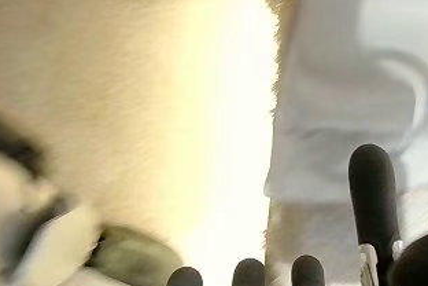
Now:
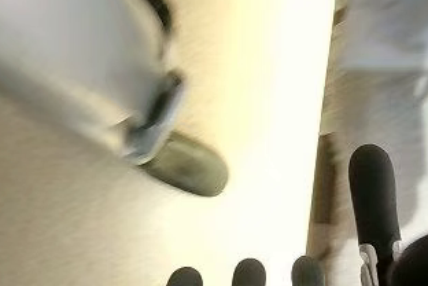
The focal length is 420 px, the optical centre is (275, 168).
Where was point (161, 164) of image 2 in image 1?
[112, 265]
